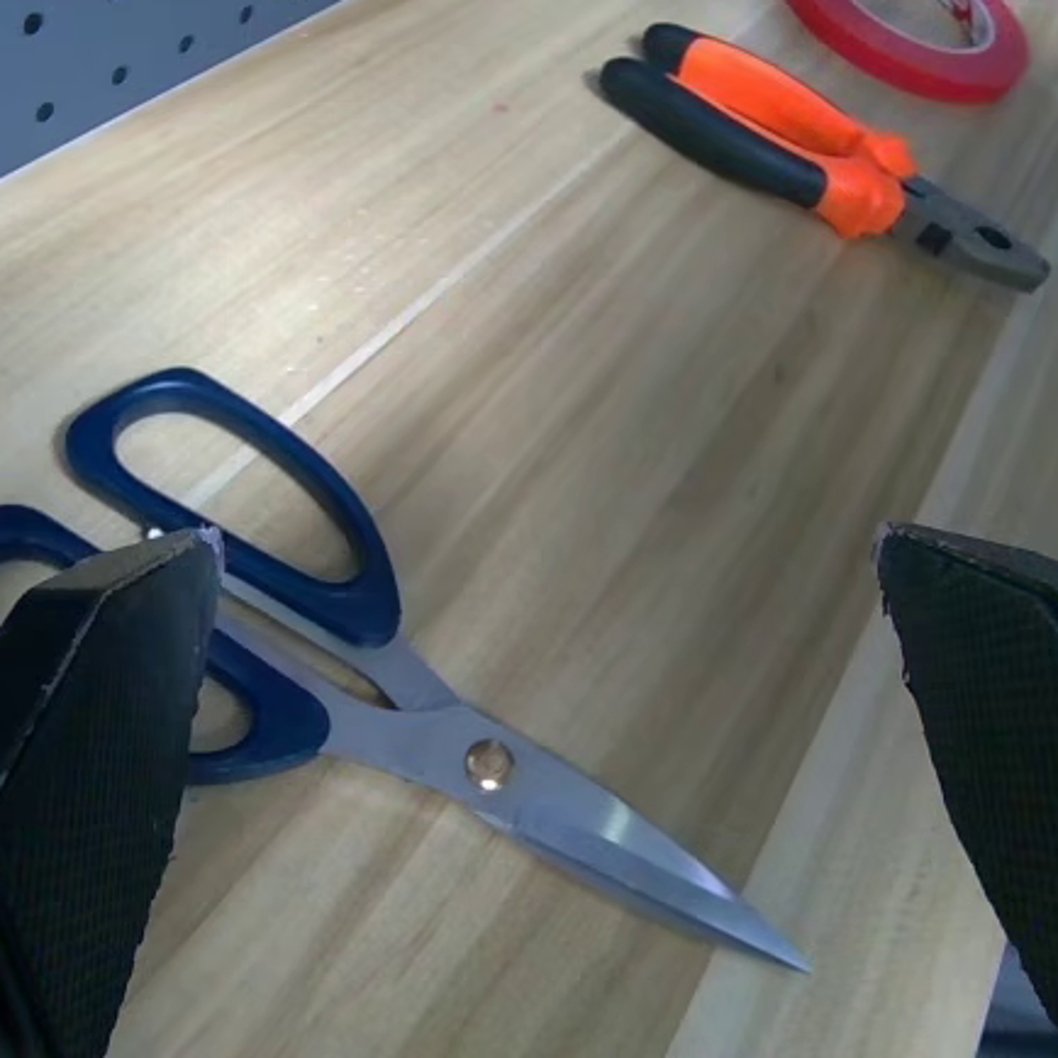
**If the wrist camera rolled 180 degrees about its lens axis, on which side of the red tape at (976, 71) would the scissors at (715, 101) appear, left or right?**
right

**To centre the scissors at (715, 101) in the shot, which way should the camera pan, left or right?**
right

